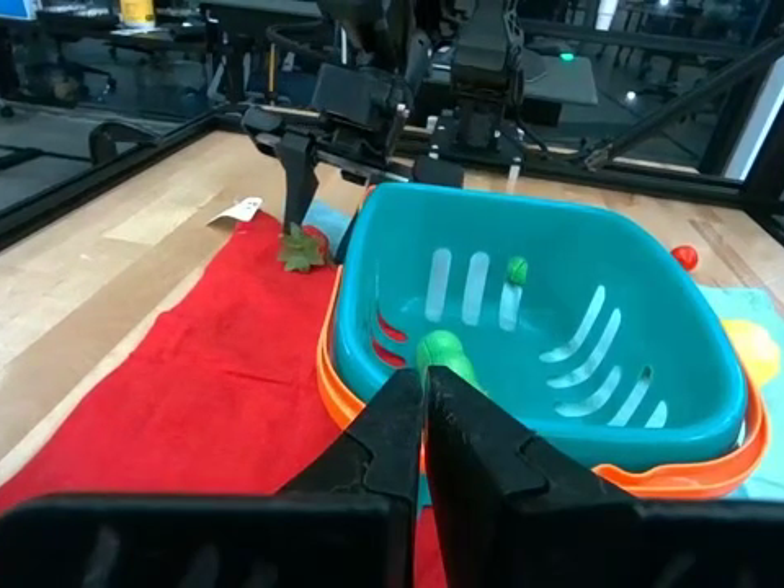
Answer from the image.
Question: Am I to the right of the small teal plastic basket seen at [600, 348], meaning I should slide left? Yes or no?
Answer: No

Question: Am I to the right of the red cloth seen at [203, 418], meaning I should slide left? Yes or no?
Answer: Yes

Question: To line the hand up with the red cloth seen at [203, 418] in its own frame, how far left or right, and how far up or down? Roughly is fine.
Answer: Left 0.10 m, then down 0.10 m

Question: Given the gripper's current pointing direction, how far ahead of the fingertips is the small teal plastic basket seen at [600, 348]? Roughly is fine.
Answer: Roughly 0.19 m

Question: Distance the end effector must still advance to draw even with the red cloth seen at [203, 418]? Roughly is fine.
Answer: Roughly 0.14 m

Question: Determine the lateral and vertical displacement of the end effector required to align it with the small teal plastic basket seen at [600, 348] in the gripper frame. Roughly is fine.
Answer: Right 0.12 m, then down 0.08 m

